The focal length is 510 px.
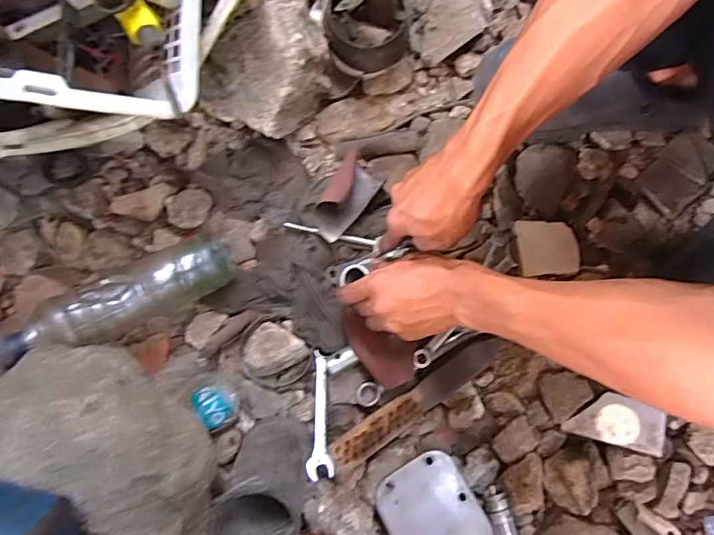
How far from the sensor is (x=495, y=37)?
2.008 feet

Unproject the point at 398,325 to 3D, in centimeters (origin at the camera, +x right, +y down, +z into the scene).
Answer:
(3.8, 5.2, 46.0)

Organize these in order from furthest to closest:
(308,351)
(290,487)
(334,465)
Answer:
(308,351) → (334,465) → (290,487)

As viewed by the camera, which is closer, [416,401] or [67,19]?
[67,19]

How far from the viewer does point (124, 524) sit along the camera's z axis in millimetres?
410

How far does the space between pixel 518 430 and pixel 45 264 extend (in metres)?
0.582

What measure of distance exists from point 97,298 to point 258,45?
31.8 cm

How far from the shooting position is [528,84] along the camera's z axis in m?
0.317

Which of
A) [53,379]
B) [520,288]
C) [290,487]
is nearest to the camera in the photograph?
[520,288]

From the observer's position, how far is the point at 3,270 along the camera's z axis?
2.071 ft

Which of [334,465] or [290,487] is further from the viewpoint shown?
[334,465]

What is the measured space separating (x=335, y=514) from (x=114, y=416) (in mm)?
263

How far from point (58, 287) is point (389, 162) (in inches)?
16.37

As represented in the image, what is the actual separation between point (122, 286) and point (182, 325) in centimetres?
9.8

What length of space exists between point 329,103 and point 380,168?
4.33 inches

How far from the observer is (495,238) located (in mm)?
580

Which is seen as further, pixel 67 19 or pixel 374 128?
pixel 374 128

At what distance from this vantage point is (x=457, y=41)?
1.983 ft

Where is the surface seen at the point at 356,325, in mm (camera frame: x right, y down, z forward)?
(1, 62, 554)

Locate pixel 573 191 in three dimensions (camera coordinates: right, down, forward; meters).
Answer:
(0.259, -0.091, 0.586)

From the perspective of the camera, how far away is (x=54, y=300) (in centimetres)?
51.1

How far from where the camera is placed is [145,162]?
635 mm

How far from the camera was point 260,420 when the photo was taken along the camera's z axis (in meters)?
0.571
